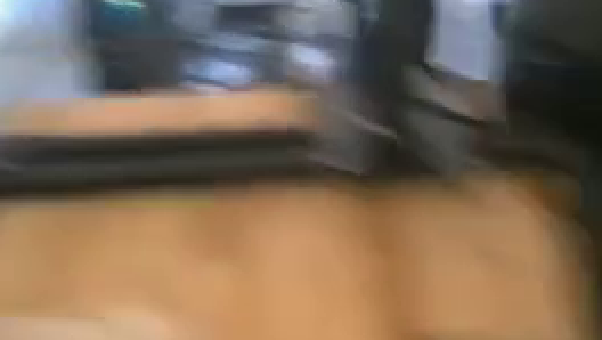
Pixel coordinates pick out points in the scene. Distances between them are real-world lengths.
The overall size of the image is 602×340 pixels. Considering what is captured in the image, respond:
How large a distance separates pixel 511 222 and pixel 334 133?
182 mm

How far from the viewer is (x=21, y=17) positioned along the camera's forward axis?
3239 millimetres

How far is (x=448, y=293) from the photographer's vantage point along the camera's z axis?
0.508 metres

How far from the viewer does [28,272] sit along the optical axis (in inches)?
21.70

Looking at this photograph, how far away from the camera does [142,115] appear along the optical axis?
0.719 metres

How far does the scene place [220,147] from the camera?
2.178 ft

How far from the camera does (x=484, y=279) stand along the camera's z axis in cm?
51.7

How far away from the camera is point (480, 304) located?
0.496 metres

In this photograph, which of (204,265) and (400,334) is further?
(204,265)

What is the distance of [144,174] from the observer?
64.3 centimetres

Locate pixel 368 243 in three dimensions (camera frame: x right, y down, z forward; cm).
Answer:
(5.2, 5.6, 56.1)

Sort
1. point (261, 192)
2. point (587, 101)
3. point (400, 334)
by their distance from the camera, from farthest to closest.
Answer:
1. point (261, 192)
2. point (400, 334)
3. point (587, 101)

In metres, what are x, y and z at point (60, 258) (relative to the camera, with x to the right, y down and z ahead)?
(-0.182, 0.068, 0.563)

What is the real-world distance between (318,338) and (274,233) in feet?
0.402

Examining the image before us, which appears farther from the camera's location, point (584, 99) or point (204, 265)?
point (204, 265)

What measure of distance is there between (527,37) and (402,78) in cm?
27.7

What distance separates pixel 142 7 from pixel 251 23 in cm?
38.8

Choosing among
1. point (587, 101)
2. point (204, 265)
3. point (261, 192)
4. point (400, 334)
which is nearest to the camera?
point (587, 101)

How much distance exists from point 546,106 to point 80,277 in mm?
363

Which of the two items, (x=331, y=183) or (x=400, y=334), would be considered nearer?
(x=400, y=334)

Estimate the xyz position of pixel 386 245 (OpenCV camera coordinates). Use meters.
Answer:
(0.065, 0.058, 0.557)

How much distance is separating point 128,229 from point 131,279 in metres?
0.064

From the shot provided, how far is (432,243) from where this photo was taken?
0.557m
